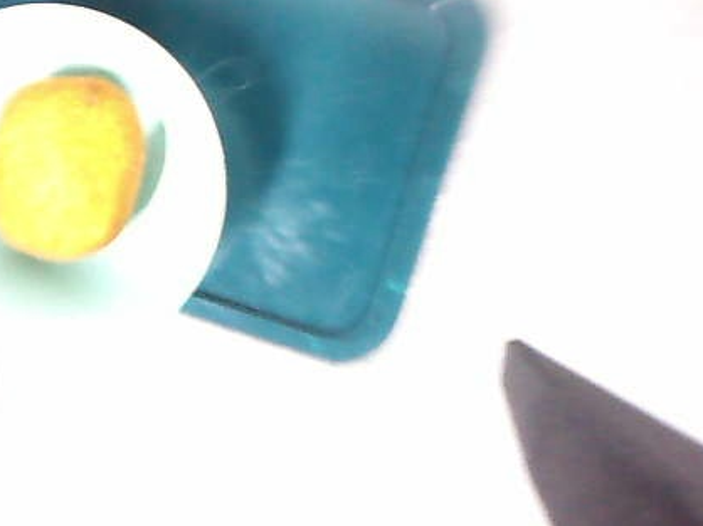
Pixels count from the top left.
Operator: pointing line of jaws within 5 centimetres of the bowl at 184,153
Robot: yep
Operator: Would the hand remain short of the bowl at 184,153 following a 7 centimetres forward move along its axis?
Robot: yep
